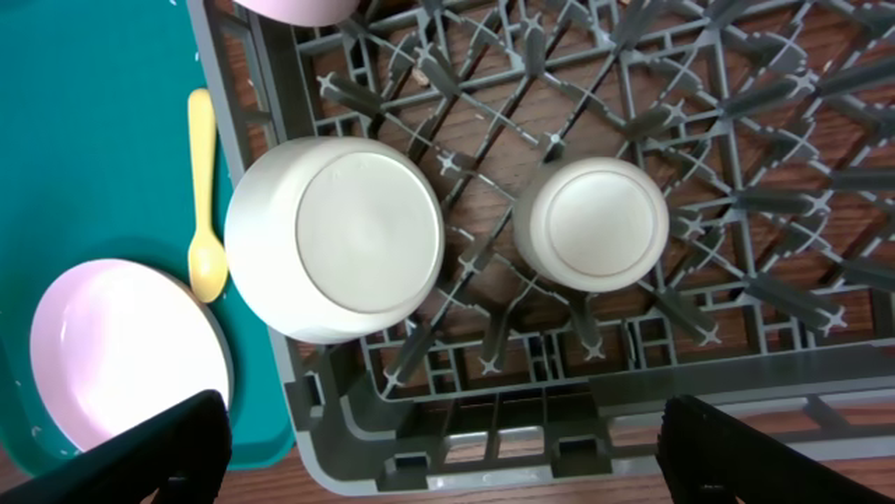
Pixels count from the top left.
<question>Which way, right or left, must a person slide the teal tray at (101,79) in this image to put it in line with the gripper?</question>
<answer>right</answer>
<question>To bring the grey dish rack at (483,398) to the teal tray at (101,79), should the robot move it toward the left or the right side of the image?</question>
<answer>left</answer>
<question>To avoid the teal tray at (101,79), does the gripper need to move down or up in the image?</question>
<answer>down</answer>
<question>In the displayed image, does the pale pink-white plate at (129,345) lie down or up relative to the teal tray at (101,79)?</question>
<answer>down</answer>
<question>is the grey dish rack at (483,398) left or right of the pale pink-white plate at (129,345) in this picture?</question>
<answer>right</answer>
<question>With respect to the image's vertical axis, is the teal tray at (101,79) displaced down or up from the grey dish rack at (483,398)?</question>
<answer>up</answer>
